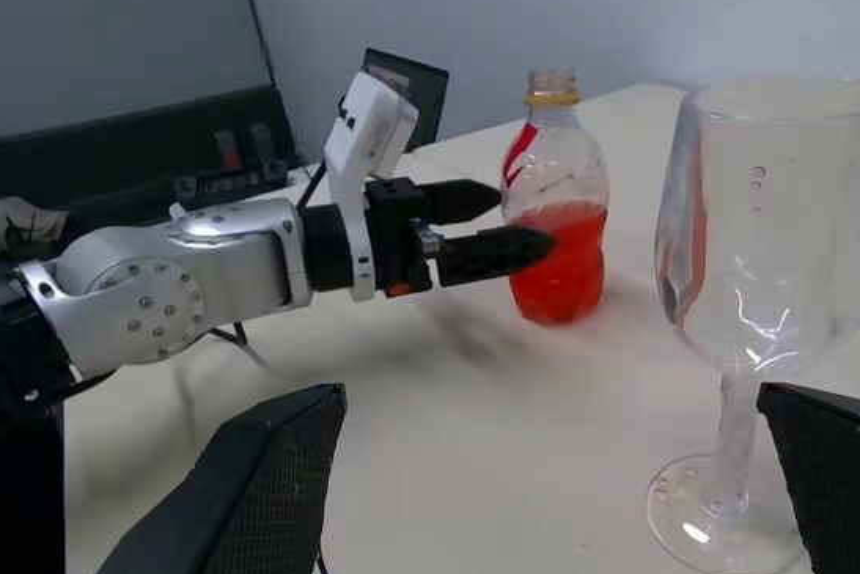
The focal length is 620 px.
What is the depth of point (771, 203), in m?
0.17
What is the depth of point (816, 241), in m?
0.17
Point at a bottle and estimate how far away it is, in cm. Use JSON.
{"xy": [554, 184], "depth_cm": 35.1}
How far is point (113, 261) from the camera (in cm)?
28.1
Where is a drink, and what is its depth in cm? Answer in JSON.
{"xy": [557, 291], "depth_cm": 38.9}
